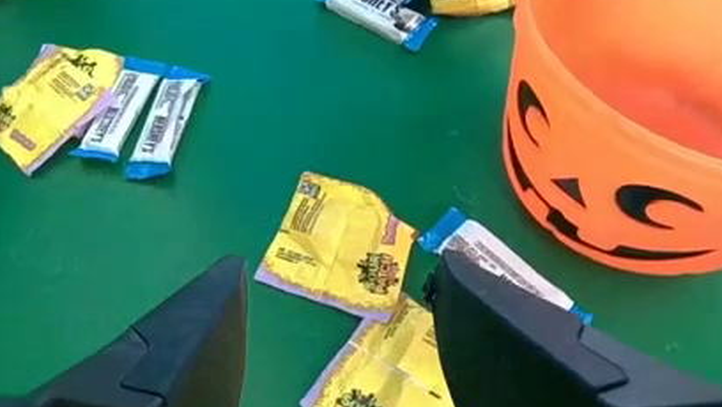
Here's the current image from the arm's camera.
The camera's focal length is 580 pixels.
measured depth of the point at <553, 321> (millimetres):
79
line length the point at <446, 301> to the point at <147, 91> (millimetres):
355
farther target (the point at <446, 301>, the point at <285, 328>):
point at <285, 328>
